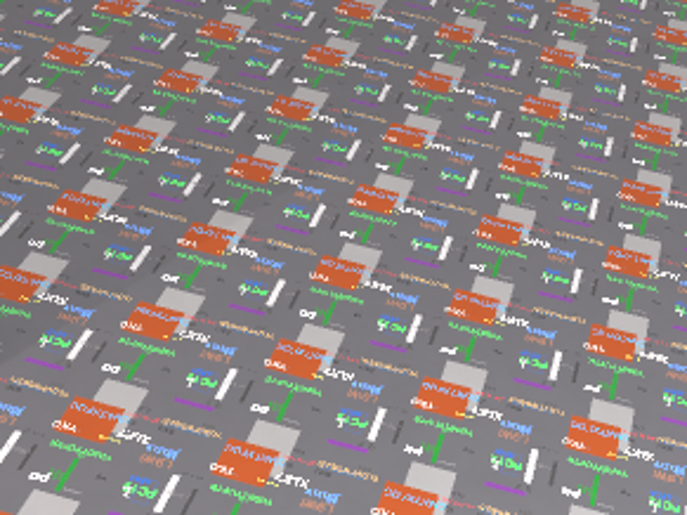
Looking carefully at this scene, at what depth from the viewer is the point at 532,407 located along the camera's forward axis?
1.756 metres

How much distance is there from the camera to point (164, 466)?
1614mm

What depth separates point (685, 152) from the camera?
2.304 meters

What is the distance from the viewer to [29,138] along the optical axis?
2133mm

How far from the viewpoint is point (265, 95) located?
2.307 meters

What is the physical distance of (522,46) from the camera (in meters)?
2.549

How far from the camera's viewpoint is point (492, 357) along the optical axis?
182.6 cm

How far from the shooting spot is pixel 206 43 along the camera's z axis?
7.965ft
